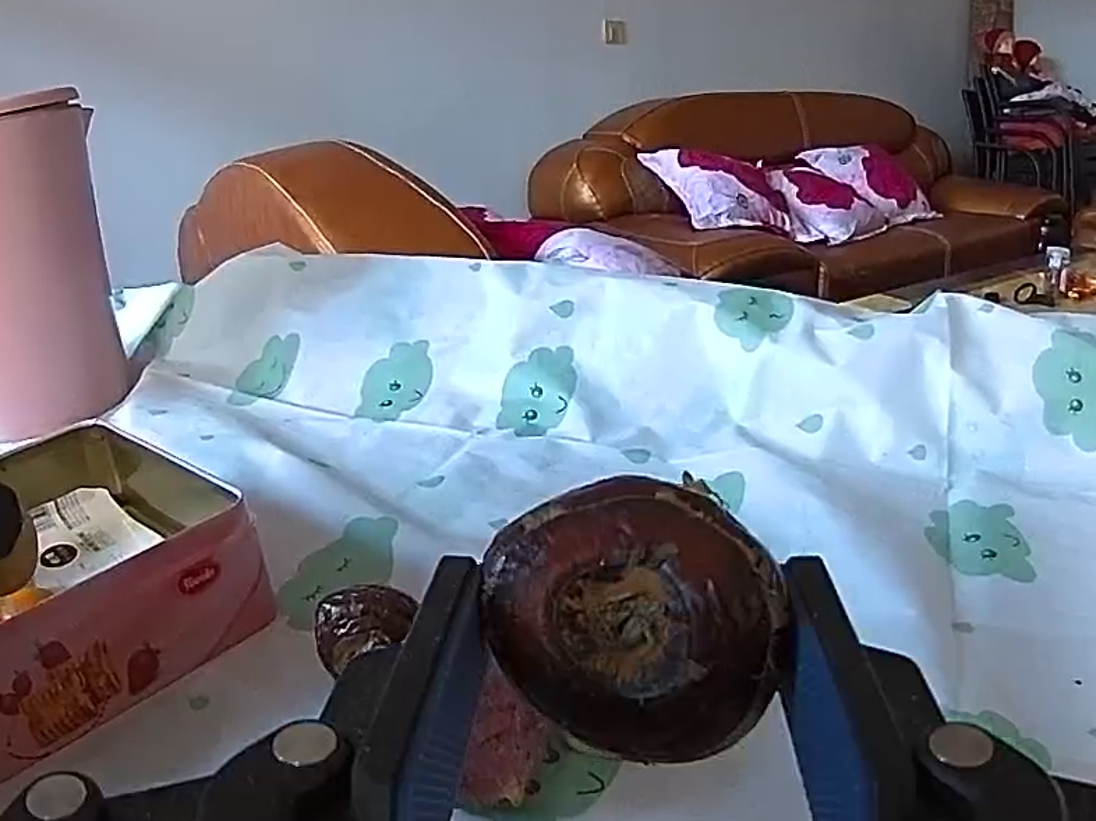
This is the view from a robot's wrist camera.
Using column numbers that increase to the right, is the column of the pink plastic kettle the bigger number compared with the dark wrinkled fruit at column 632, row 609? no
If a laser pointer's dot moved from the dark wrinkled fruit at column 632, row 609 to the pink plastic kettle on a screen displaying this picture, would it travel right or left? left
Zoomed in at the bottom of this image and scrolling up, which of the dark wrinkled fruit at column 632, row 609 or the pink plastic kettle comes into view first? the dark wrinkled fruit
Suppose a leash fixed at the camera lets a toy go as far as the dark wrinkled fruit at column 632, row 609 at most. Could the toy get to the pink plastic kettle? no
